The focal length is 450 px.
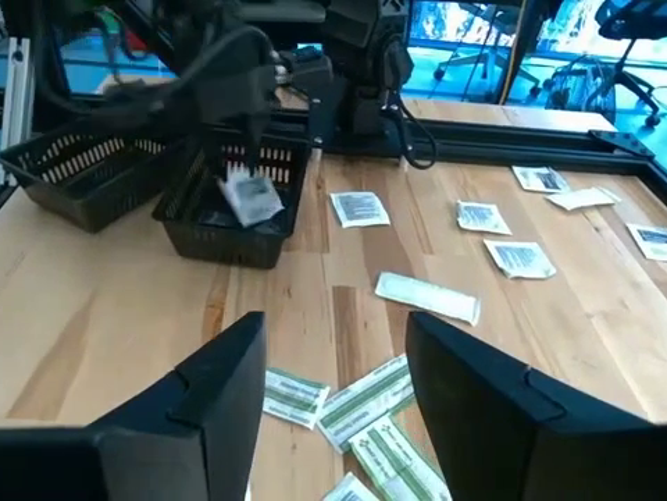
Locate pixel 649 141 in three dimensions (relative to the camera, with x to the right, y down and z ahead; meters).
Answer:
(1.874, -0.649, 2.795)

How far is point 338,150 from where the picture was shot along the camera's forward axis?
1.776 feet

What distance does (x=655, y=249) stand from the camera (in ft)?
1.597

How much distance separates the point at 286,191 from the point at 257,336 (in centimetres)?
39.3

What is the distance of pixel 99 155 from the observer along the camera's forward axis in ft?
1.564

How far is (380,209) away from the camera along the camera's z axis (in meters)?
0.479

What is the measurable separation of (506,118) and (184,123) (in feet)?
1.660

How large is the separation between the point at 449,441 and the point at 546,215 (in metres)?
0.484

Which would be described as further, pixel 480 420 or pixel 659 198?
pixel 659 198

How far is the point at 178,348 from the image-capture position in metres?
0.323

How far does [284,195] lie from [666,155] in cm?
299.2

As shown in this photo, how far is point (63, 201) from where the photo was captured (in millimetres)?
374

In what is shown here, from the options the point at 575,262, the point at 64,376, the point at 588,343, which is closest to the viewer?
the point at 64,376

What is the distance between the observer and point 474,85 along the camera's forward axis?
282.3 cm

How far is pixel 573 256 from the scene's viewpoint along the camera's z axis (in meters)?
0.464

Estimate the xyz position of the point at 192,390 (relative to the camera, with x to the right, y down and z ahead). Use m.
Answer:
(-0.021, 0.021, 0.065)

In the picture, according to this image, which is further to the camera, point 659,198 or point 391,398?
point 659,198

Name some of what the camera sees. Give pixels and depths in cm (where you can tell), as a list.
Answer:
- packet [249,195]: 43.3 cm
- mesh tray [223,238]
